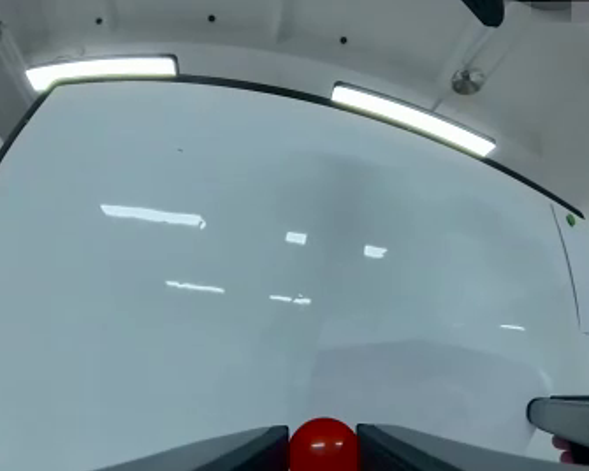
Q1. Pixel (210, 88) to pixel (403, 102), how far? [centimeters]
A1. Somewhere around 157.0 cm.

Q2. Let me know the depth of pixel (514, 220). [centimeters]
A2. Estimated at 38.5 cm.

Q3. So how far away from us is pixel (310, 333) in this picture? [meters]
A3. That's 0.246 m.

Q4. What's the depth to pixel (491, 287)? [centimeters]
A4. I'd say 30.8 cm.

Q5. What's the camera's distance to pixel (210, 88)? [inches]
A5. Maybe 15.6 in.

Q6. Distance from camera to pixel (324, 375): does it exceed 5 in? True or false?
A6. True

